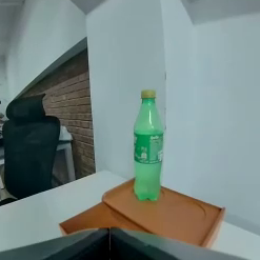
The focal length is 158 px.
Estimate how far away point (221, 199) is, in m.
0.499
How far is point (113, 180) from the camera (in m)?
0.605
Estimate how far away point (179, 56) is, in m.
0.408
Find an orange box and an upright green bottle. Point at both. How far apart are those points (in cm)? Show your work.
Orange box: pixel (180, 214), depth ≈ 29.5 cm
Upright green bottle: pixel (148, 148), depth ≈ 30.3 cm
Offset across the image ≈ 15.0 cm
Depth offset = 30.3 - 29.5 = 0.8 cm
Distance = sqrt(offset across the image^2 + depth offset^2) = sqrt(15.0^2 + 0.8^2) = 15.0 cm
